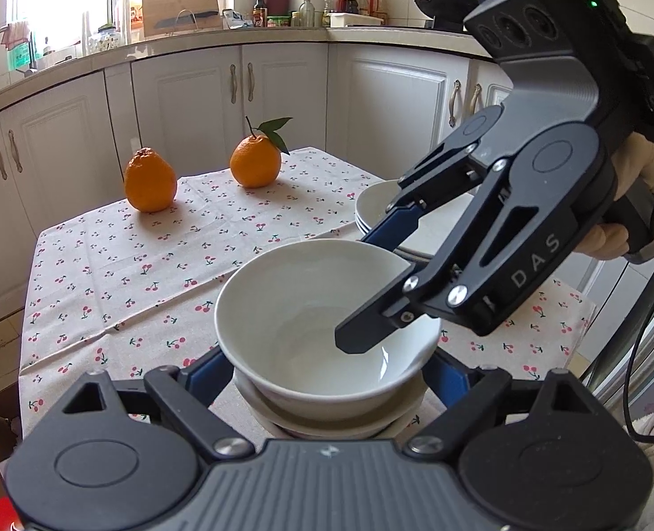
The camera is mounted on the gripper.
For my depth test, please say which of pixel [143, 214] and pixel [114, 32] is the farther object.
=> pixel [114, 32]
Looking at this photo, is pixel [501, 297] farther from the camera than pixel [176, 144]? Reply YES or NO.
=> NO
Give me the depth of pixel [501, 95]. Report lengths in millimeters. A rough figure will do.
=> 712
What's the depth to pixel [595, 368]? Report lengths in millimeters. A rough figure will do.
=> 691
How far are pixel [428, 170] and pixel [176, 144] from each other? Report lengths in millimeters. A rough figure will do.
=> 1050
